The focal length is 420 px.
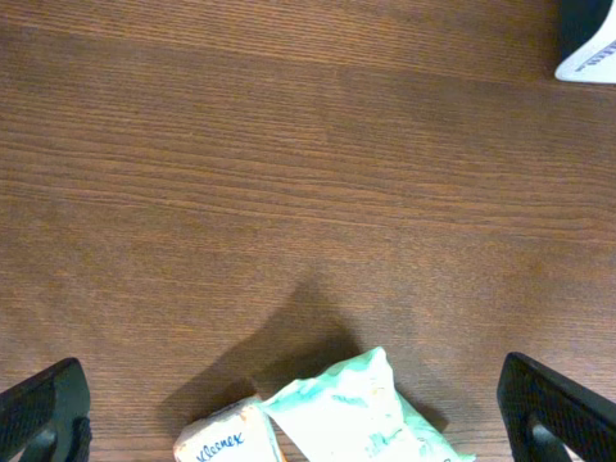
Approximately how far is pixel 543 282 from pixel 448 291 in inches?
2.76

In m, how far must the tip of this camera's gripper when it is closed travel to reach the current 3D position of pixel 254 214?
0.18

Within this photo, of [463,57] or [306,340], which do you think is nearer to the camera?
[306,340]

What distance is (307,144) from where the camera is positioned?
27.2 centimetres

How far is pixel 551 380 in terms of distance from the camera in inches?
3.22

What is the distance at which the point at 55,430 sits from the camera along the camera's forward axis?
3.22 inches

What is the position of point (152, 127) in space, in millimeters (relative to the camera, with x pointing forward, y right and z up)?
(258, -98, 65)

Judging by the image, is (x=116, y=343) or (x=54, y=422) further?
(x=116, y=343)

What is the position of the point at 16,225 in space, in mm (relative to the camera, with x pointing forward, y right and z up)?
(245, -177, 4)

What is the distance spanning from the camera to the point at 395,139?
28.0cm

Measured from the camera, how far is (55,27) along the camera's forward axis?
0.25 metres

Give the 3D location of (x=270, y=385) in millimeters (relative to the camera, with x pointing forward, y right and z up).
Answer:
(265, -24, -99)

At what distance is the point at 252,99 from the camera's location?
26.7 centimetres

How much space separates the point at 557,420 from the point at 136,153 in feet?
0.82

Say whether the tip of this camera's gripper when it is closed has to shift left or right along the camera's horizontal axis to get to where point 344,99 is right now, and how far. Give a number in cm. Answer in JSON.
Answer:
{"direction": "right", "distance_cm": 2.8}

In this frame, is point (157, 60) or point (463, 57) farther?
point (463, 57)

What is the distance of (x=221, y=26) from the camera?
266mm

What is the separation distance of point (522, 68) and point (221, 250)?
24.3 centimetres

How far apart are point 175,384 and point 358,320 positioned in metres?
0.12

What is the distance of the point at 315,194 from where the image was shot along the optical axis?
27.2 cm

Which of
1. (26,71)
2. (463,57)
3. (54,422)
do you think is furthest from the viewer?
(463,57)

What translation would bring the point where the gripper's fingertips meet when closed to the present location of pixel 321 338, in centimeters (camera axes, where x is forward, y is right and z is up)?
(17.5, 1.2, -3.5)

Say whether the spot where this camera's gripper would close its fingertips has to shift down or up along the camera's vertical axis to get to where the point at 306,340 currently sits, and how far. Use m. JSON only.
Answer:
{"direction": "down", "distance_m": 0.037}

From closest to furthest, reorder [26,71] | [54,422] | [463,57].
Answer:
[54,422]
[26,71]
[463,57]

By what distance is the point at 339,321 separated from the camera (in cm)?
27.2

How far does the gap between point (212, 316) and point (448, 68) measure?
228 mm

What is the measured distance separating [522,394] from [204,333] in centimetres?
20.6
